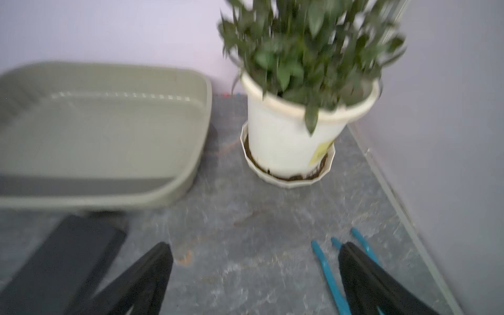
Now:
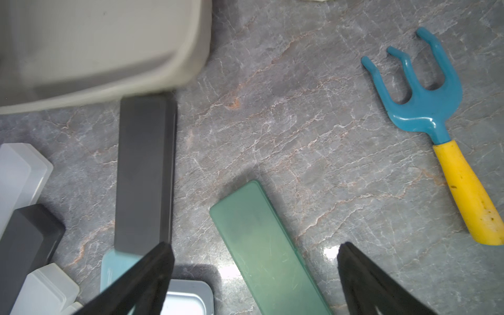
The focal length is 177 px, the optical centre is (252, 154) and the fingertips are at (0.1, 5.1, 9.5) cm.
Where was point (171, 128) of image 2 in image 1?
[97, 274]
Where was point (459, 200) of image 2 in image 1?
out of view
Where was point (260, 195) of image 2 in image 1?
out of view
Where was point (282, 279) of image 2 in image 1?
out of view
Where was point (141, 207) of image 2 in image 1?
out of view
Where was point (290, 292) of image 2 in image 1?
out of view
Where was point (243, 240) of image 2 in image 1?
out of view
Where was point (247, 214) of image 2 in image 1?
out of view
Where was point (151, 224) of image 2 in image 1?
out of view
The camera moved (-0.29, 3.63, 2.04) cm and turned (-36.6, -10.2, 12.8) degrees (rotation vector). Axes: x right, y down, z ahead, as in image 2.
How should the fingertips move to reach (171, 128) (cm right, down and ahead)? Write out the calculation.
Match in image 1: (97, 274)
Lens distortion: small, but non-square pixels can throw off triangulation
Depth: about 23.7 cm
Right of the camera: about -10.9 cm
Down from the camera: about -3.2 cm
From the fingertips = (right, down, depth) - fingertips = (-10.9, -3.2, 23.7) - (0.1, 5.1, 9.5) = (-11.0, -8.3, 14.2) cm
Would the fingertips close on that exact spot? no
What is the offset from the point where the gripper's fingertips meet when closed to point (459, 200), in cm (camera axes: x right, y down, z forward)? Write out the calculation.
Match in image 1: out of view, so can't triangulate
Depth: about 18.2 cm
Right of the camera: about 21.4 cm
Down from the camera: about 4.5 cm
From the fingertips = (right, down, depth) - fingertips = (21.4, 4.5, 18.2) - (0.1, 5.1, 9.5) = (21.3, -0.6, 8.7) cm
Would the fingertips close on that exact spot? no
